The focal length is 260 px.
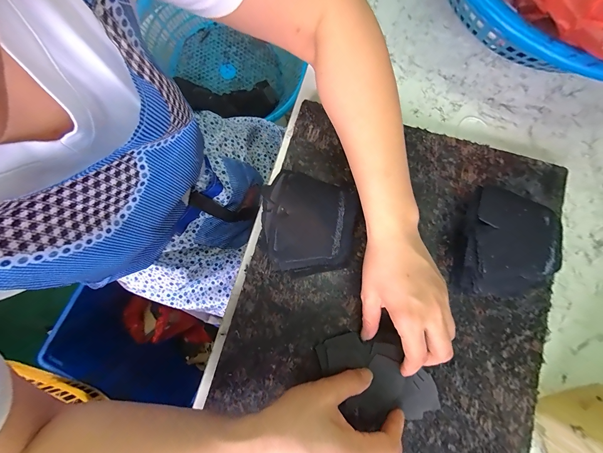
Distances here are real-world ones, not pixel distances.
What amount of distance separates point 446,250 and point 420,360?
0.468 feet

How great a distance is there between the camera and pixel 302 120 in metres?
0.36

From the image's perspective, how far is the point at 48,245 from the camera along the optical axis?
20.1 cm

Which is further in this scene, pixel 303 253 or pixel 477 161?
pixel 477 161

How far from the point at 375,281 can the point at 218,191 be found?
0.878 ft

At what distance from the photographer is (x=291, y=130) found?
0.38 meters

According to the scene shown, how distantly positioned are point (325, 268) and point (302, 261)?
1.77 inches

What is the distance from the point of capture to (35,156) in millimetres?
179

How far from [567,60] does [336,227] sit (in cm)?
29.1

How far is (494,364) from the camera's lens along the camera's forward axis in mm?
304

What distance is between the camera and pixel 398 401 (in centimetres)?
28.8

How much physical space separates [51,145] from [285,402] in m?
0.28

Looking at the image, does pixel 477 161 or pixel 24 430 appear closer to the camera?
pixel 24 430

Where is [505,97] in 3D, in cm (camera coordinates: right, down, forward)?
(29.8, -18.8, 38.5)

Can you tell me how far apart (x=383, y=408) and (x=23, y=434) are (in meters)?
0.33

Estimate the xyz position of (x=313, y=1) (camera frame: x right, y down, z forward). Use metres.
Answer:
(0.010, -0.182, 0.215)

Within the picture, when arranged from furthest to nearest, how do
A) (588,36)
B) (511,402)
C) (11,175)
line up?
1. (511,402)
2. (588,36)
3. (11,175)

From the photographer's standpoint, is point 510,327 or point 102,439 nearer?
point 102,439

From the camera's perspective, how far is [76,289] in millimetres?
680

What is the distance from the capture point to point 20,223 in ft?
0.60

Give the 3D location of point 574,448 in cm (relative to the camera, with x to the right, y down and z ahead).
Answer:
(27.2, 22.0, 26.3)

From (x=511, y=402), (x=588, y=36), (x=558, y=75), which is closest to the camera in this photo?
(x=588, y=36)

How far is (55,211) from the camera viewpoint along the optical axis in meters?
0.20
